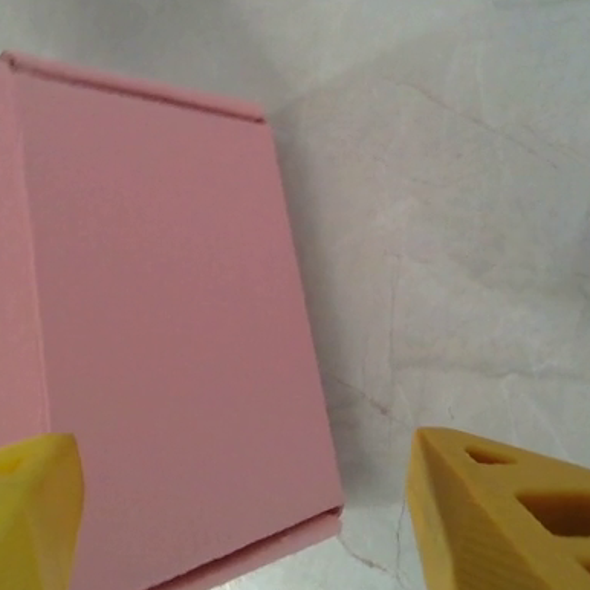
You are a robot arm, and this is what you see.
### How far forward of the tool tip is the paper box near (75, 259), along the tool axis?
7.7 centimetres

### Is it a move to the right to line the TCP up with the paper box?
nope

